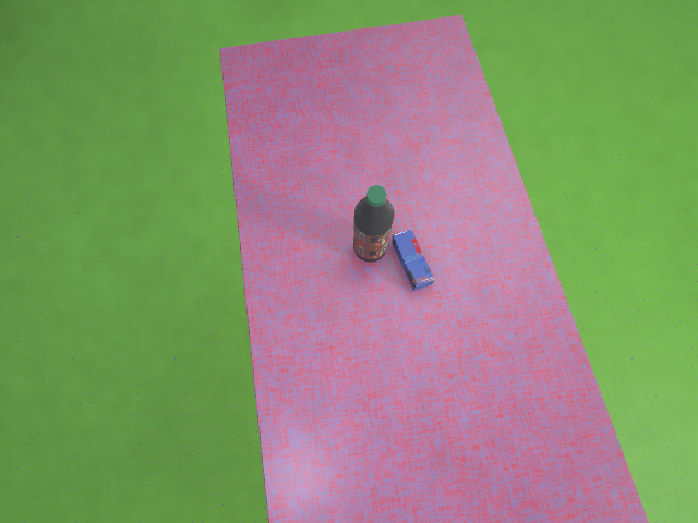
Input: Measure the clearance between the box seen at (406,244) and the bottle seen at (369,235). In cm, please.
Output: 1.0 cm
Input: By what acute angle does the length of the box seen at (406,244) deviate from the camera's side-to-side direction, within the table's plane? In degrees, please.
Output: 70°
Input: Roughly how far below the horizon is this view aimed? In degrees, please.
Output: 70°
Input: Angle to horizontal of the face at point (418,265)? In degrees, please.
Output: 0°
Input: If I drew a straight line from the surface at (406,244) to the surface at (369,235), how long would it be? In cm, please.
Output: 12.2 cm
